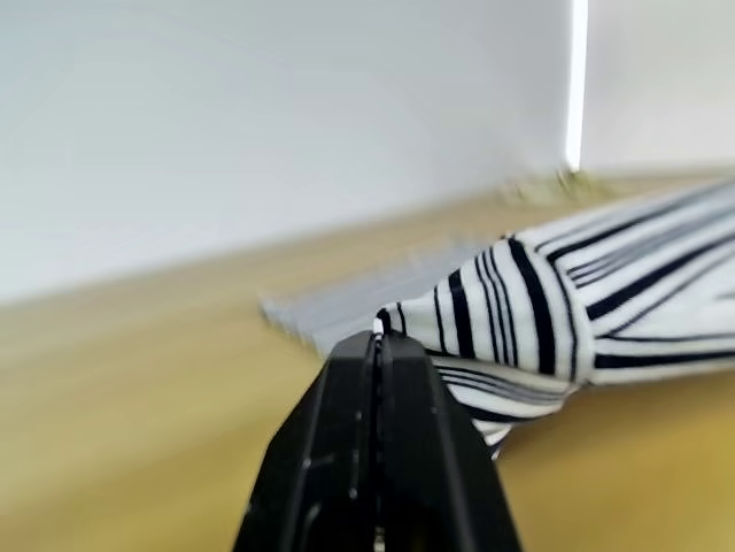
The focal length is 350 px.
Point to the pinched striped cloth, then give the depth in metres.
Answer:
[505, 322], 0.103 metres

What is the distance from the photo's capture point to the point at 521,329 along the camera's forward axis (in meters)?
0.10

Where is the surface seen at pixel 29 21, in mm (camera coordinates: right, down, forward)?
(-436, -350, 419)

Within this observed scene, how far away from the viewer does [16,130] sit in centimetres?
43.4

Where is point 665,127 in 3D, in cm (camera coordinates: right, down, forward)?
(68.1, -39.7, 80.5)

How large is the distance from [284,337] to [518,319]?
220mm

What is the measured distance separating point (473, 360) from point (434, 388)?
4.2 cm

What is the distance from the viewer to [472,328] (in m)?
0.10

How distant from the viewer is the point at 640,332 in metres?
0.11

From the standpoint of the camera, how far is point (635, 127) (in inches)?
33.02

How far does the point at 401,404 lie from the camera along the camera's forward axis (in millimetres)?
63

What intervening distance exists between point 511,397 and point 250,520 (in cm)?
8.3

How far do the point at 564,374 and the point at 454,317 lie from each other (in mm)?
37

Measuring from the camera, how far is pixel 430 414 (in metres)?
0.06

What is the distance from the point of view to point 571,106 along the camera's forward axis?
820mm

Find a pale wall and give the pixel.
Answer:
[287, 125]
